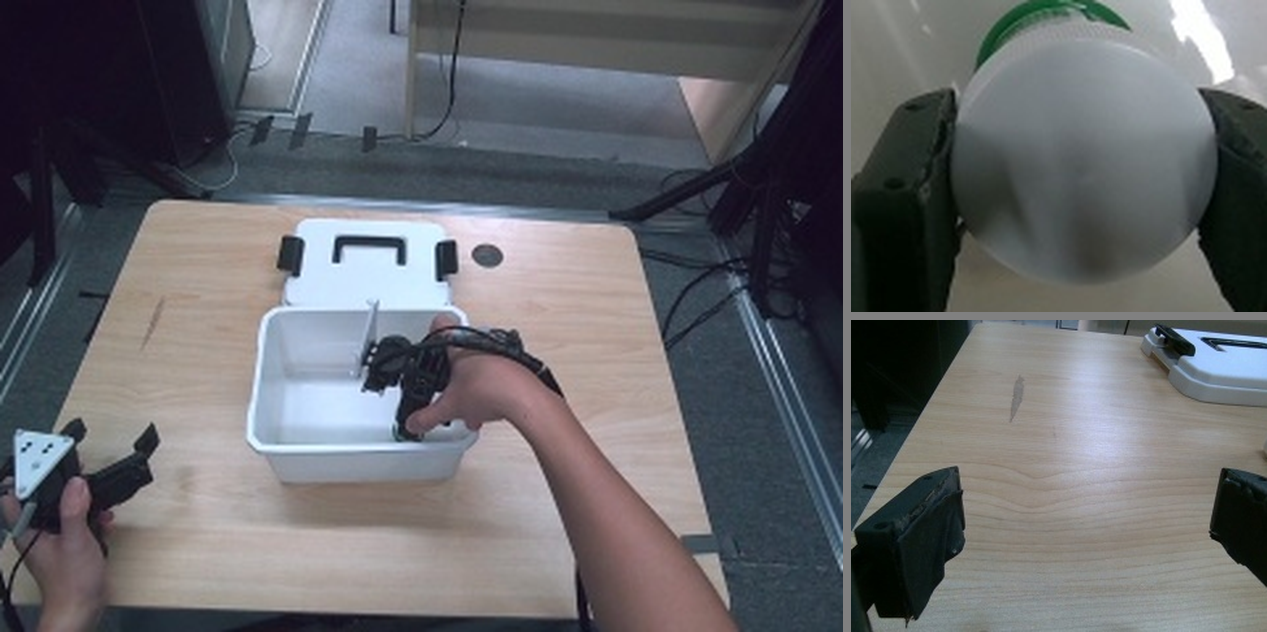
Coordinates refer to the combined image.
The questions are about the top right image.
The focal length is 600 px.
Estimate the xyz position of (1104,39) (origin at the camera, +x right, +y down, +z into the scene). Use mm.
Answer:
(6, -16, 83)

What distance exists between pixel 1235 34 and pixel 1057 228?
95 millimetres

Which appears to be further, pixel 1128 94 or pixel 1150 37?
pixel 1150 37

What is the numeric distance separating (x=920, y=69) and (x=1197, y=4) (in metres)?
0.076

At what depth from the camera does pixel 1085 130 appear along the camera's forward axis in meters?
0.085

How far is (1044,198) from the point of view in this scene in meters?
0.088

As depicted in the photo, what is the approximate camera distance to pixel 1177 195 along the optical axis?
0.292ft

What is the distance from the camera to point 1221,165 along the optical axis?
0.088m

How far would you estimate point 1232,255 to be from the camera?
0.086m

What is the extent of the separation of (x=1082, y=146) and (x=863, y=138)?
96 mm

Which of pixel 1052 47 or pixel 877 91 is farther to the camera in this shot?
pixel 877 91

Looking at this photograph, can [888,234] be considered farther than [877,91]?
No

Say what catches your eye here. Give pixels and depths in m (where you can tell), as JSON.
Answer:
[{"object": "white bottle", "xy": [1079, 118], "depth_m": 0.085}, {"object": "green cap", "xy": [1027, 12]}]

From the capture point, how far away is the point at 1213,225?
9.2 cm

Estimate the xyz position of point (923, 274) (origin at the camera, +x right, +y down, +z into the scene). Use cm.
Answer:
(-1.7, 1.5, 7.5)

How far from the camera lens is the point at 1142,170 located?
0.087 m

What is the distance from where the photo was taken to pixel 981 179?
87 millimetres
